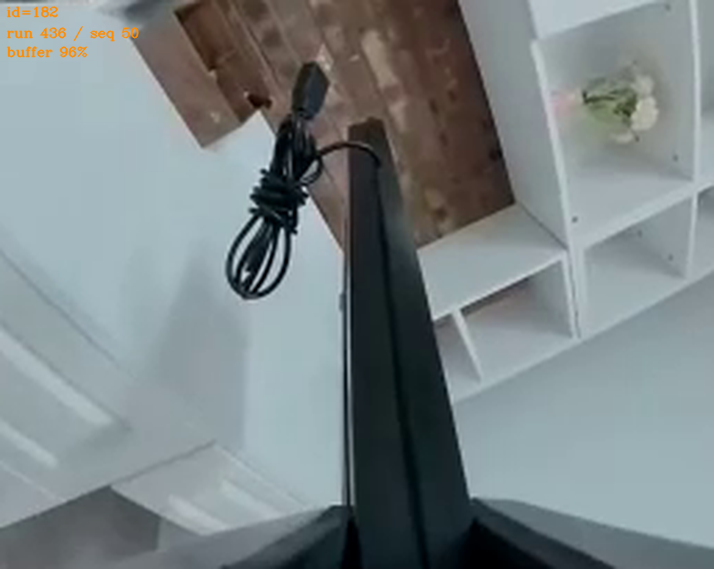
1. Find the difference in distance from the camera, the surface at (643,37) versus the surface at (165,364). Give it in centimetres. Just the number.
32.0
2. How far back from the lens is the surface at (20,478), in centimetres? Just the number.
36.3
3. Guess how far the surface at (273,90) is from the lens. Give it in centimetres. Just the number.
82.0
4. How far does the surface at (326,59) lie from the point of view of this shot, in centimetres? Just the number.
80.1
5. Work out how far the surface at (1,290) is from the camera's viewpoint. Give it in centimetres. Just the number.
24.3
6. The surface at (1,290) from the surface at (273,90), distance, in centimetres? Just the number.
70.6
